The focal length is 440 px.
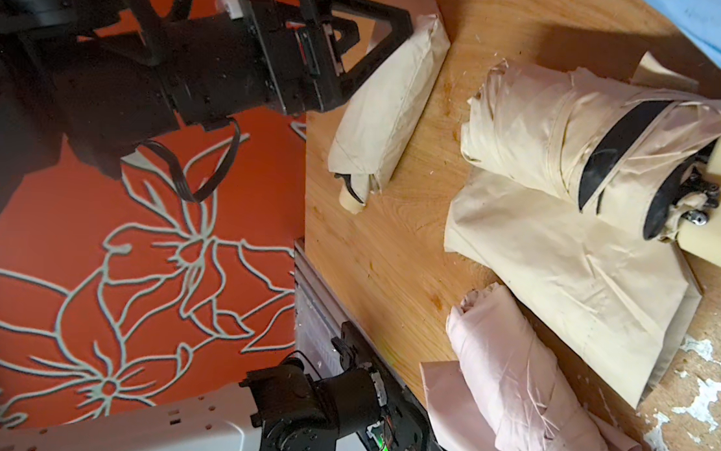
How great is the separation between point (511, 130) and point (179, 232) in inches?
22.58

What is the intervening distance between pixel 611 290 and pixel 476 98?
0.12 metres

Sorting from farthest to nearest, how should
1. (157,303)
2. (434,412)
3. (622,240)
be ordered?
(157,303)
(434,412)
(622,240)

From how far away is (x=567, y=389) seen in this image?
239 millimetres

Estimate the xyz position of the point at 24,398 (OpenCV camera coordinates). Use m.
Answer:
(-0.441, 0.221, 0.690)

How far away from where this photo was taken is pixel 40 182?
607mm

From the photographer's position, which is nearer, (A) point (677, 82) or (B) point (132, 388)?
(A) point (677, 82)

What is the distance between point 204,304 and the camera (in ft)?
2.44

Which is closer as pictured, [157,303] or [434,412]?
[434,412]

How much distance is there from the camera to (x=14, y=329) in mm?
652

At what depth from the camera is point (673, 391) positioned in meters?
0.20

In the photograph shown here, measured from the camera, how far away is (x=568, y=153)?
0.19 m

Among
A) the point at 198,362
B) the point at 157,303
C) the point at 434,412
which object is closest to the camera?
the point at 434,412

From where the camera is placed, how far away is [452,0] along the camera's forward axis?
328mm

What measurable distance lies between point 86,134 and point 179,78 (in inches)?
2.24

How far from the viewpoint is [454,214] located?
0.955 ft

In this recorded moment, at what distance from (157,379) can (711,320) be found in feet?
2.53

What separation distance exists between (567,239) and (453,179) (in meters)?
0.14

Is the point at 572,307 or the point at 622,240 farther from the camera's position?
the point at 572,307

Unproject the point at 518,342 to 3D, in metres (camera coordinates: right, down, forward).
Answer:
(0.100, 0.069, 0.259)

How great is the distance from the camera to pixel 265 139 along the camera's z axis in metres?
0.69

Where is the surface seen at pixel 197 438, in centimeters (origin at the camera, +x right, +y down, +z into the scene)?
(-13.4, 17.1, 40.7)

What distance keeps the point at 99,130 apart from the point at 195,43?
7.0 centimetres
